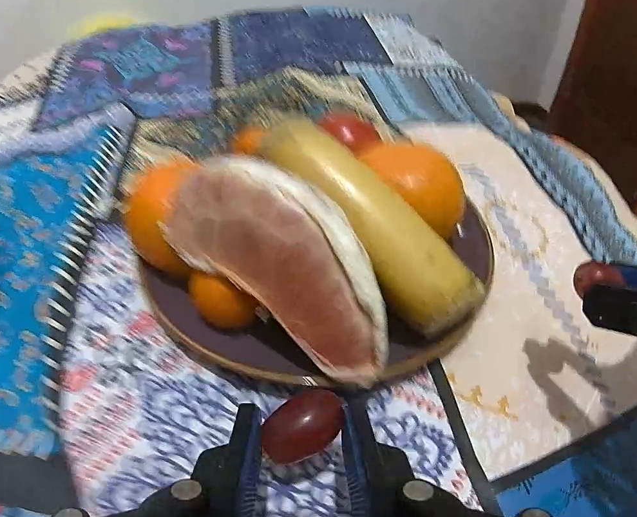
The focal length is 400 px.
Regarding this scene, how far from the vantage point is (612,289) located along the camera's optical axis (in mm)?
120

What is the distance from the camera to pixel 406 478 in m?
0.077

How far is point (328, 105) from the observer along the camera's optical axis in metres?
0.357

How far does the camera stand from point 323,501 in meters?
0.127

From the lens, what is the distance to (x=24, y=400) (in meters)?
0.142

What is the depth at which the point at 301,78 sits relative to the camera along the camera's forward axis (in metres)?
0.379

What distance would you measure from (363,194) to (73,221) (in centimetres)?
17.3

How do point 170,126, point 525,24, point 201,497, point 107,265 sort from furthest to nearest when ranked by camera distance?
1. point 525,24
2. point 170,126
3. point 107,265
4. point 201,497

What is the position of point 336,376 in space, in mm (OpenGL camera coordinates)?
(7, -42, -139)

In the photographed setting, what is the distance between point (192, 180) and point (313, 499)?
0.422 ft

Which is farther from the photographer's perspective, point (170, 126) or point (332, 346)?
point (170, 126)

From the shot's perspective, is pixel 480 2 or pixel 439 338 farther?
pixel 480 2

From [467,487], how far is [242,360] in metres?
0.106

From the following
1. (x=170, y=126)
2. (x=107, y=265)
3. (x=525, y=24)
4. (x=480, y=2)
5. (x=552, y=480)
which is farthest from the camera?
(x=525, y=24)

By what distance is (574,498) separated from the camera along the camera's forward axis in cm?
12.6

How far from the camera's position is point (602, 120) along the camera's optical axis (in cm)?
150.2

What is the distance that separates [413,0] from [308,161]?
4.921 feet

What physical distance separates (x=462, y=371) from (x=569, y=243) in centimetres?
15.6

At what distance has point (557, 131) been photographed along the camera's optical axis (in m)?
1.804

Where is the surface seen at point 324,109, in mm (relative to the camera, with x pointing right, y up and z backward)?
(7, 140, -351)

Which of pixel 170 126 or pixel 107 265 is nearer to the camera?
pixel 107 265

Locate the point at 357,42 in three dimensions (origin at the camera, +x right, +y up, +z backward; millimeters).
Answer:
(52, 281, -456)

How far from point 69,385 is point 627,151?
2.101m
